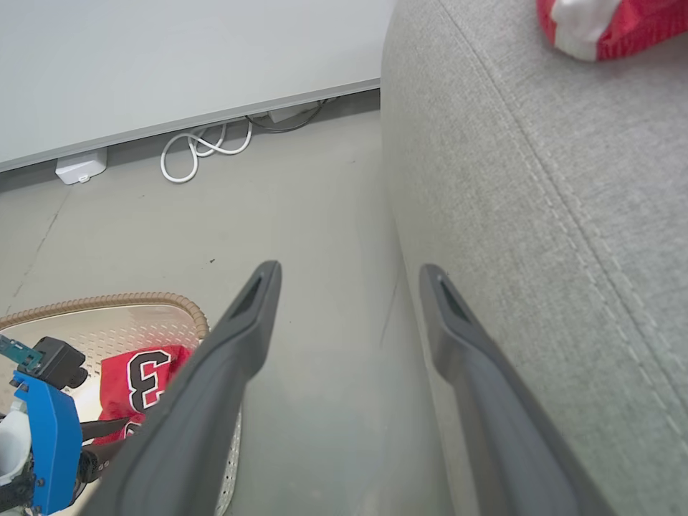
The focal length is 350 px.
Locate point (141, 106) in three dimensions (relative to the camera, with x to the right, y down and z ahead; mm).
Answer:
(-370, -277, 633)

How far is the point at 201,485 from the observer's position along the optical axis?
59 mm

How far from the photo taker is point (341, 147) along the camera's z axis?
67.4cm

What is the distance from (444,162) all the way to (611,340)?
124 mm

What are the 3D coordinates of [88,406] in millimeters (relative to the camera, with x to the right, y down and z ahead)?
(-321, 187, 435)

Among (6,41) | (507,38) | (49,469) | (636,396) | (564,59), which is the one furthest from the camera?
(6,41)

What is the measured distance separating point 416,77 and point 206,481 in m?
0.260

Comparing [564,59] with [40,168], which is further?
[40,168]

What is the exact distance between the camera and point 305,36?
57.5 cm

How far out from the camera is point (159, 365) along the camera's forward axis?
1.184 ft

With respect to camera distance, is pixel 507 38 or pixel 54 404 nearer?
pixel 507 38

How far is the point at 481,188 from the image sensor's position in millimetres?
160

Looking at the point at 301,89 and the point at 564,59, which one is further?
the point at 301,89

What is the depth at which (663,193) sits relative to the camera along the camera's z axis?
0.347 feet

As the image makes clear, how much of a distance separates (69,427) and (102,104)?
59.8 centimetres

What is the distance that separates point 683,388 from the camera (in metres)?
0.085

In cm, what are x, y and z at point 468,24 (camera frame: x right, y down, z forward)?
(7.5, -14.1, 20.4)

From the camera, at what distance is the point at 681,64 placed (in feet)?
0.404

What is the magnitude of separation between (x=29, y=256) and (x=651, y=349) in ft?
2.793

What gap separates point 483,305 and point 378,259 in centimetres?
36.7

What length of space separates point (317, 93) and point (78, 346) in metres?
0.551

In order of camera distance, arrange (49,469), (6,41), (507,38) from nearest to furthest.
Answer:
(507,38) → (49,469) → (6,41)

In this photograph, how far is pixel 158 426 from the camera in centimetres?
6.1
